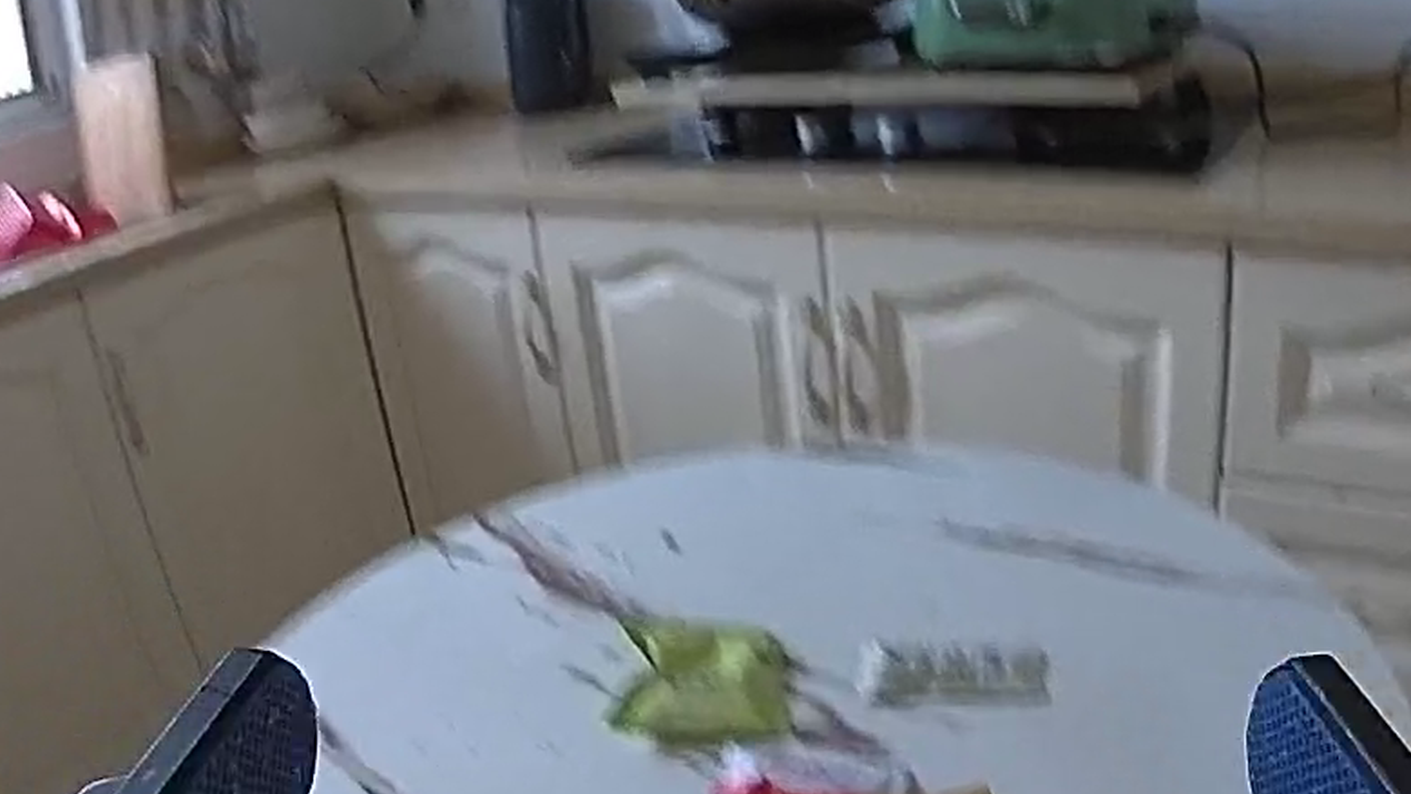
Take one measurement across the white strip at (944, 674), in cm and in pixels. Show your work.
True span ≈ 9.0 cm
Edge pixels: (864, 672), (1051, 677)
Apparent span = √((1051 - 864)² + (677 - 672)²) = 187 px
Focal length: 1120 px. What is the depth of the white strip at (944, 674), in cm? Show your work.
Depth = focal length × true span / apparent span = 1120 × 9.0 / 187 = 53.9 cm
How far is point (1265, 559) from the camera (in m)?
0.566
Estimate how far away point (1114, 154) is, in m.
1.122
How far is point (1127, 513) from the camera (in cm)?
63.3
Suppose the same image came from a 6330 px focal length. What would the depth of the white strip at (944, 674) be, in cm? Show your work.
Depth = focal length × true span / apparent span = 6330 × 9.0 / 187 = 304.7 cm
